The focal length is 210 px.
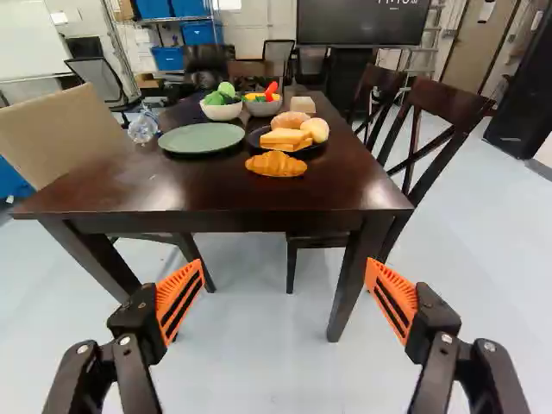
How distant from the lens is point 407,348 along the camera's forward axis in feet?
0.39

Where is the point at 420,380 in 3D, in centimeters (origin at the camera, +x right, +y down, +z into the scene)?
(5.8, 7.0, 8.6)

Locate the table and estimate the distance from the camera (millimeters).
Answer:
(199, 189), 434 millimeters

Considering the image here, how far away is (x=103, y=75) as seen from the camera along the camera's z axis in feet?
6.90

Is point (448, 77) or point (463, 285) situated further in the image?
point (448, 77)

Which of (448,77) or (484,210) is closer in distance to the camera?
(484,210)

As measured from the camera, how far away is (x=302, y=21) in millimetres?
2725

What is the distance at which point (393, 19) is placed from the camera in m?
2.73

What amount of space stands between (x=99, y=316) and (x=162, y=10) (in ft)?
11.55

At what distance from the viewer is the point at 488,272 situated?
3.542 feet

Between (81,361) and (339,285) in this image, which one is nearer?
(81,361)

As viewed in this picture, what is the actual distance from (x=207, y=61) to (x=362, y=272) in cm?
317.6

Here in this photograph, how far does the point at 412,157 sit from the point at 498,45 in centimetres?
527.0

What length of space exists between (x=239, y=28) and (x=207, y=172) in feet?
12.62

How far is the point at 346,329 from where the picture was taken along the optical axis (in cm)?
86.3

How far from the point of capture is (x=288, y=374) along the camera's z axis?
2.454 ft

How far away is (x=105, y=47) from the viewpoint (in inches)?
132.47

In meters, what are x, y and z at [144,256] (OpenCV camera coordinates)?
(-0.792, 0.225, 1.158)
